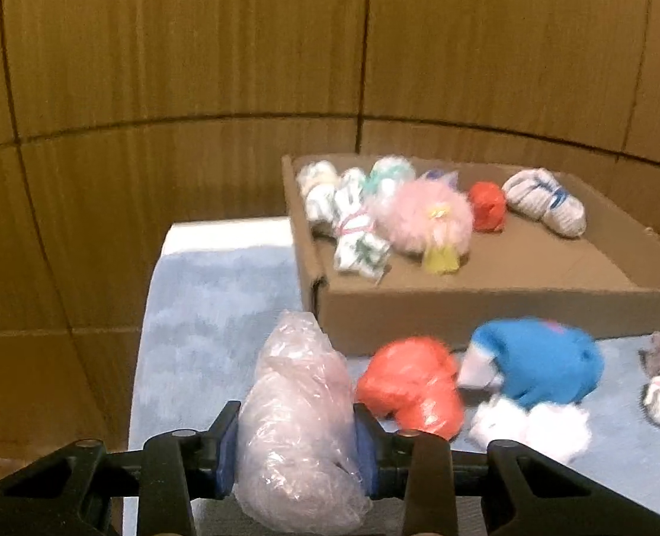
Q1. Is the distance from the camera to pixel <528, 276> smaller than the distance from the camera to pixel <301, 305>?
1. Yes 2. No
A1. 2. No

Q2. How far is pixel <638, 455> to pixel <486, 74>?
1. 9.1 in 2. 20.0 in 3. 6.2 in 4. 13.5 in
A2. 4. 13.5 in

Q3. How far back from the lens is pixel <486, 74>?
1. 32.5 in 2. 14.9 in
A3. 2. 14.9 in

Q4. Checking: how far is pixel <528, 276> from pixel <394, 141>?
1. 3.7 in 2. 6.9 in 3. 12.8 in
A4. 2. 6.9 in

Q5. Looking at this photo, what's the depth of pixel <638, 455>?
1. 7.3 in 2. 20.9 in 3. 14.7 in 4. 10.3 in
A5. 1. 7.3 in

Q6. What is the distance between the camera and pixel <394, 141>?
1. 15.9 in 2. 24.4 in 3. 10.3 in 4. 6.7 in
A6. 1. 15.9 in

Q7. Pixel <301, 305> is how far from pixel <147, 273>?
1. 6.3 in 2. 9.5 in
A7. 2. 9.5 in

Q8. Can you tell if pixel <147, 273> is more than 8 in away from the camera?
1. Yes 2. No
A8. 1. Yes

